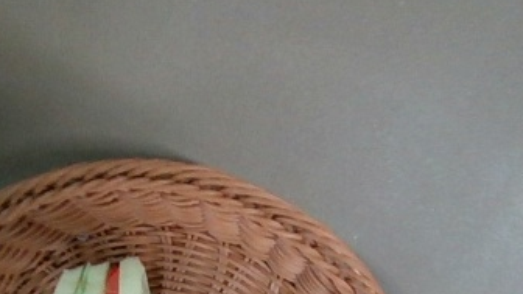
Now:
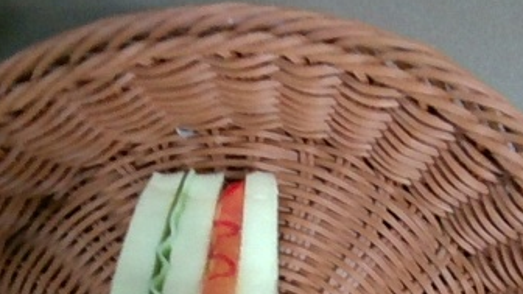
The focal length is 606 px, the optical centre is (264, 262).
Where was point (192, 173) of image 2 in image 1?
[88, 265]
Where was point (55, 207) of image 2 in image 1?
out of view
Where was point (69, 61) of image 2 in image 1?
out of view
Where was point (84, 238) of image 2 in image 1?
out of view
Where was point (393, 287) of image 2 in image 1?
out of view
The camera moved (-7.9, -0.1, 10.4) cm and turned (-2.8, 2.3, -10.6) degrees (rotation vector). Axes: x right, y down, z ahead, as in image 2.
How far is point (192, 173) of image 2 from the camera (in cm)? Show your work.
Same point in image 1: (88, 265)
Lens distortion: small
Without the rotation = (88, 265) rotated by (2.8, -2.3, 10.6) degrees = (66, 200)
Disparity in x = 66 - 192 = -126 px
Pixels from centre = 66 - 264 = -198 px
Depth = (focal length × move right - pixels from centre × move ahead) / disparity = (606 × (-7.9) - (-198) × 10.4) / (-126) = (-4787.4 - (-2059.2)) / (-126) = -2728.2 / (-126) = 21.7 cm
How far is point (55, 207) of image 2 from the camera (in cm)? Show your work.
Same point in image 1: out of view, so can't triangulate
Depth ≈ 23.6 cm
